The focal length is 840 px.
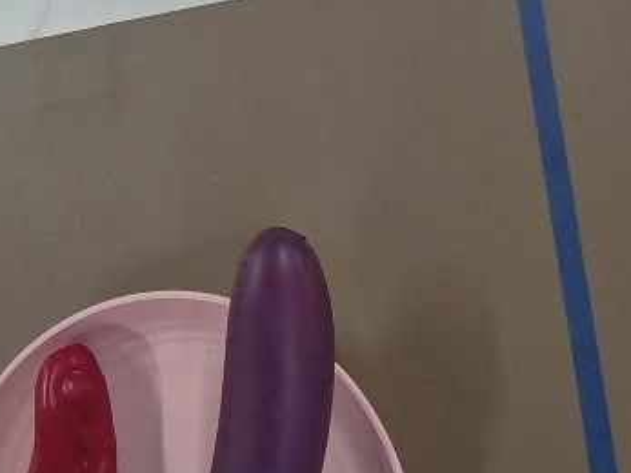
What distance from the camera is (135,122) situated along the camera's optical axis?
39.1 centimetres

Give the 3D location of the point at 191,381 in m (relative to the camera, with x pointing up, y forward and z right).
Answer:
(-0.061, 0.367, -0.052)

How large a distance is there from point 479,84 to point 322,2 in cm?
8.0

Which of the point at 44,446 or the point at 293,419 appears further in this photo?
the point at 44,446

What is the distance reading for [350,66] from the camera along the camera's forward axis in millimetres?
363

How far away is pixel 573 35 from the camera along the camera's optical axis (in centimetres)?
33.5

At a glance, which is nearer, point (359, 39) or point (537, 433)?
point (537, 433)

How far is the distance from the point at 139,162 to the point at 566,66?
194mm

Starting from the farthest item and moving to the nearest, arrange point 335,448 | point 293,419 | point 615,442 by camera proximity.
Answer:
point 335,448 → point 615,442 → point 293,419

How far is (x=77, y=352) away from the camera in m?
0.360

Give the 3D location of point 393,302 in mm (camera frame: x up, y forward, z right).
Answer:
(-27, 351, 32)

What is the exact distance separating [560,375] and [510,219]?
64 millimetres

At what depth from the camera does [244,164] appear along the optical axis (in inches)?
14.74

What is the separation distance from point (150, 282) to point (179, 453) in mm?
74

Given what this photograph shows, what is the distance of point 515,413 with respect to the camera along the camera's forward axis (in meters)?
0.334

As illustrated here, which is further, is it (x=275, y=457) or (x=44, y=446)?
(x=44, y=446)

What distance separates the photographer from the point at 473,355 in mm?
340

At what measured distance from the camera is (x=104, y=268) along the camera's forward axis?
39.1 cm

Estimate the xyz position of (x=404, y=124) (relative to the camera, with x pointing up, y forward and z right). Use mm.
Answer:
(47, 354, 38)

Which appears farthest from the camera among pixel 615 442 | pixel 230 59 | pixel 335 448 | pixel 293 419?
pixel 230 59

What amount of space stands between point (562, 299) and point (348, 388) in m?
0.092

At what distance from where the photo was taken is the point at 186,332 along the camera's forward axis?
36.5 cm

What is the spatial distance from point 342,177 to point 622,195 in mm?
116
